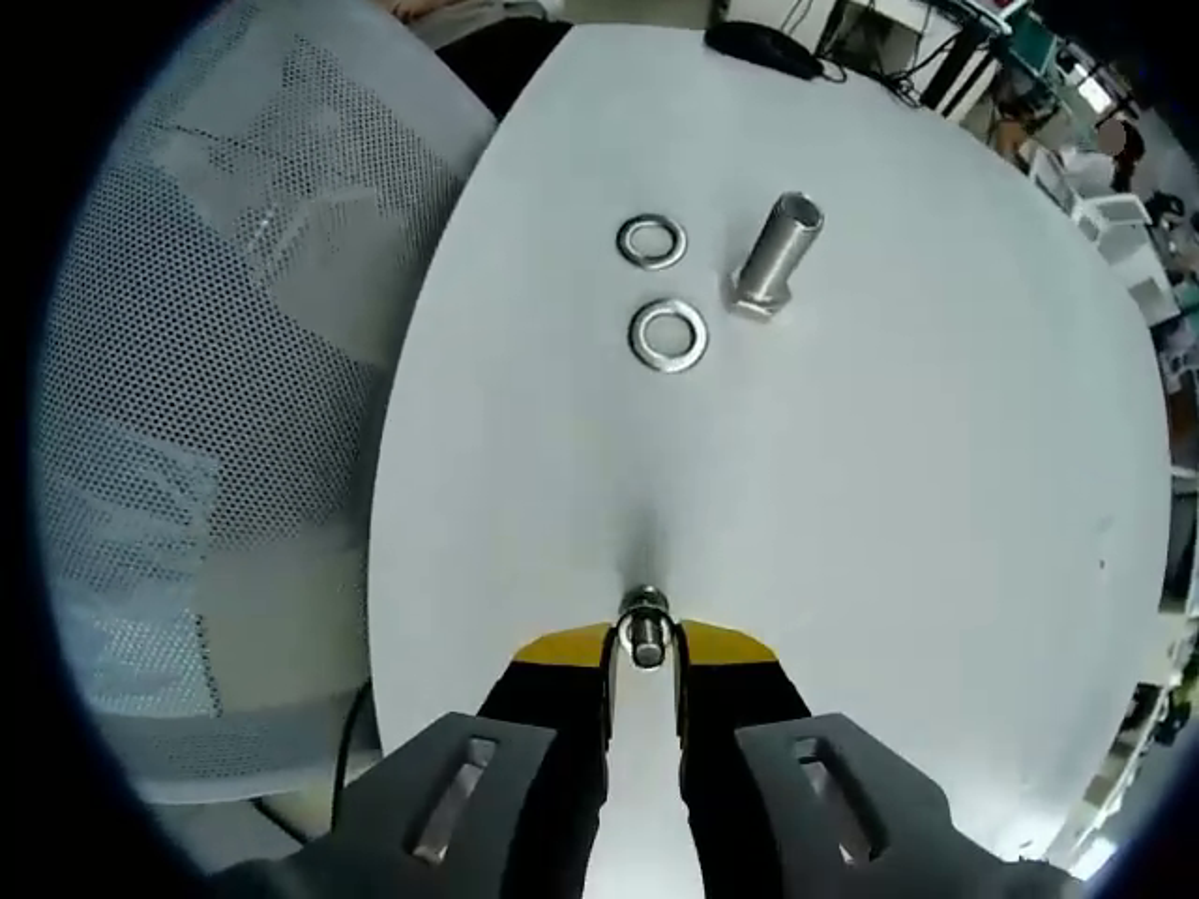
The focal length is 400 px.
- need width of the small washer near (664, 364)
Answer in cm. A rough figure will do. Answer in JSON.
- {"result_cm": 4}
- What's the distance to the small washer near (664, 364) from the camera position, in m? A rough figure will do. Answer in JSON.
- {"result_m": 0.17}
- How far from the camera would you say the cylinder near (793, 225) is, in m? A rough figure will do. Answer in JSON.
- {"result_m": 0.11}
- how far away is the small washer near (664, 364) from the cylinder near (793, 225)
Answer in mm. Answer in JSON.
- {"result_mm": 83}
